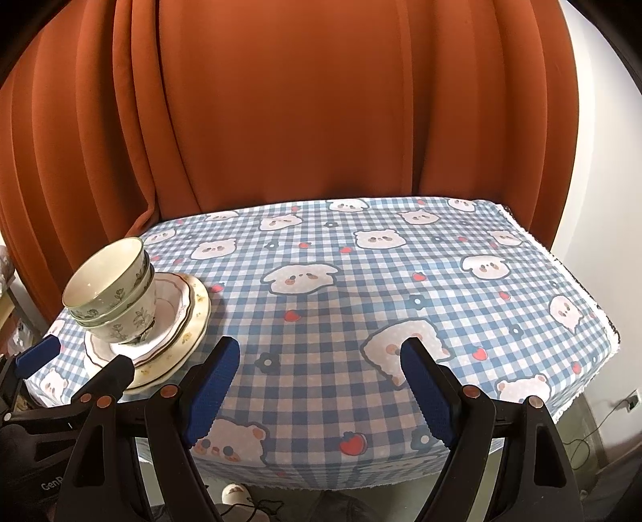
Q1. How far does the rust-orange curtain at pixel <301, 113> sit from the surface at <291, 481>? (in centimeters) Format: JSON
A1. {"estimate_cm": 66.5}

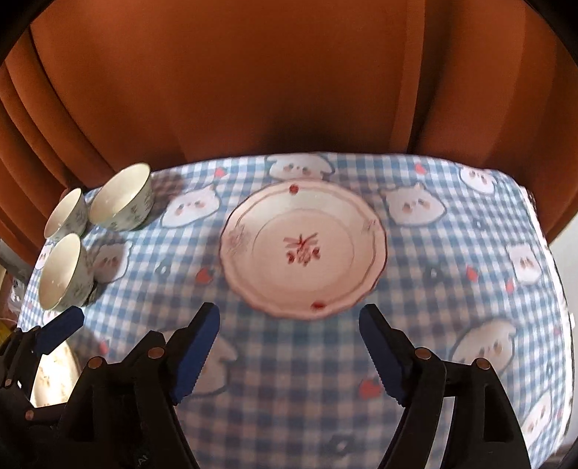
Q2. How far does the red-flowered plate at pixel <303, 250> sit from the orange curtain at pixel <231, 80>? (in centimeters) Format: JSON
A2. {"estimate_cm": 25.7}

